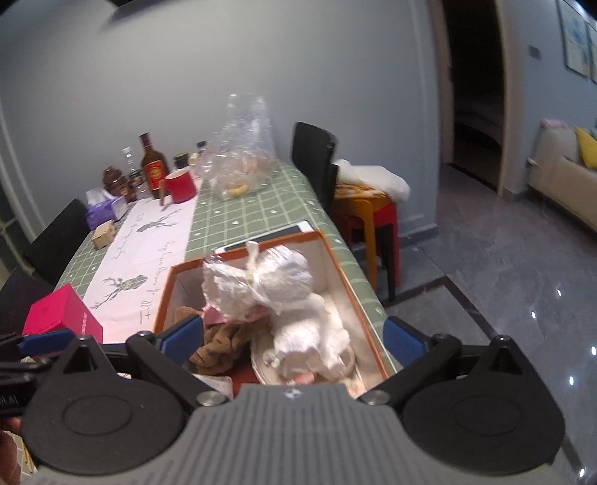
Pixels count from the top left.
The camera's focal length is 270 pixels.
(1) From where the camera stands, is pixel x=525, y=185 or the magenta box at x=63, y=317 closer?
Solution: The magenta box at x=63, y=317 is nearer the lens.
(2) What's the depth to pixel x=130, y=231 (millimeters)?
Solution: 776 mm.
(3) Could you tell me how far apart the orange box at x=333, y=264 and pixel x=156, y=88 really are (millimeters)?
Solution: ~1030 mm
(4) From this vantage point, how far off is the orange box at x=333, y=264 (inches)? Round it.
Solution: Its depth is about 13 in.
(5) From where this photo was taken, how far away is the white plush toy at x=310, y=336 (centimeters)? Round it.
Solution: 27 cm or so.
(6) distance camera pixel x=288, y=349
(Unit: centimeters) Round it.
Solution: 26 cm or so.
